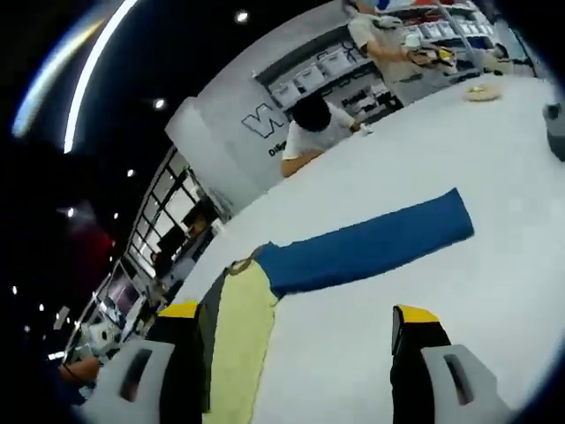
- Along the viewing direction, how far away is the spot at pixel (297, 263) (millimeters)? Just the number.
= 319
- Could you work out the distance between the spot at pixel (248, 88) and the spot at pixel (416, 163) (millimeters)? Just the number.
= 2791
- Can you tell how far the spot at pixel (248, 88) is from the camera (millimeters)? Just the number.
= 2222
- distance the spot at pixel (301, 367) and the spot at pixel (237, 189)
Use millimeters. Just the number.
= 2804
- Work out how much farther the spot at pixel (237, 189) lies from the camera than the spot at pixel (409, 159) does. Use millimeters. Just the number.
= 2413
